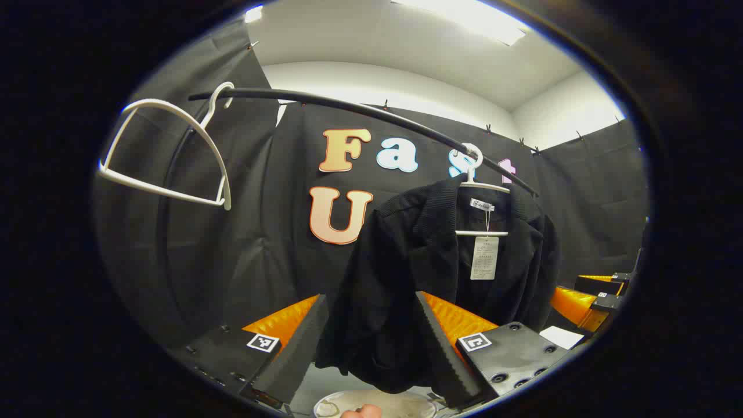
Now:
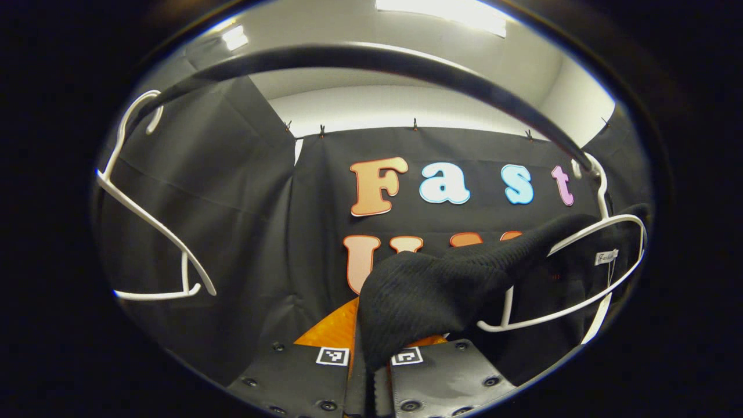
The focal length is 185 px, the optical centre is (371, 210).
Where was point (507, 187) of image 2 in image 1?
[452, 166]
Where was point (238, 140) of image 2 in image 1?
[236, 103]
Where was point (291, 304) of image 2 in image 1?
[260, 246]
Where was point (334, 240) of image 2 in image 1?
[301, 189]
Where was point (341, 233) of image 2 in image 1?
[308, 184]
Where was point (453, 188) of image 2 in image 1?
[404, 159]
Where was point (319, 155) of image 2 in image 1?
[298, 120]
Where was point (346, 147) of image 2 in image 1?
[322, 116]
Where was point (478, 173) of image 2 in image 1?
[428, 151]
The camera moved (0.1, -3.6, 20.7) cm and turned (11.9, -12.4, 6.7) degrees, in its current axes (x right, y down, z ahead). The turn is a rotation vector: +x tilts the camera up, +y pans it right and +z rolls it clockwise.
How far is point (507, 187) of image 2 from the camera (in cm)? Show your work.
Match in image 1: (452, 166)
Lens distortion: too large to triangulate
Depth: about 76.3 cm
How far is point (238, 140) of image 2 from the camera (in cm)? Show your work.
Match in image 1: (236, 103)
Lens distortion: too large to triangulate
Depth: about 54.5 cm
